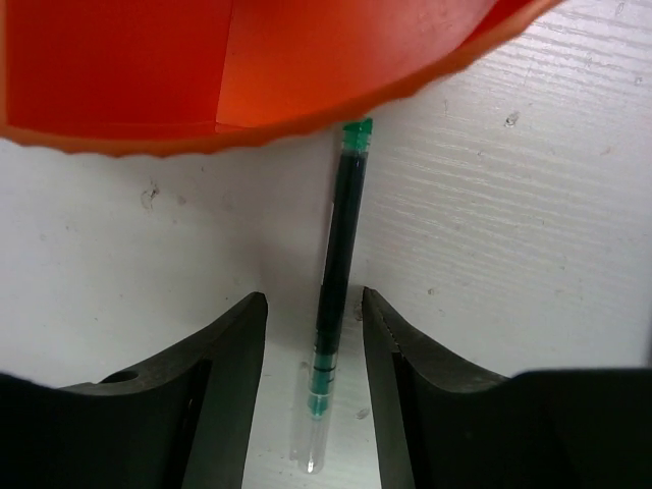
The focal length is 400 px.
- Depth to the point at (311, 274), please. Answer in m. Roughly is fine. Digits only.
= 0.15
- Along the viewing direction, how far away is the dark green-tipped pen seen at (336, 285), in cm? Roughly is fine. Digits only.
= 14
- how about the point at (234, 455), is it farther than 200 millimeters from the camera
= nope
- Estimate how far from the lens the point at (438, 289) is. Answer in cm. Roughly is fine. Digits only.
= 15
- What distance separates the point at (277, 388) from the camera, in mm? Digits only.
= 165
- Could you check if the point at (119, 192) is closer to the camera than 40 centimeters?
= yep
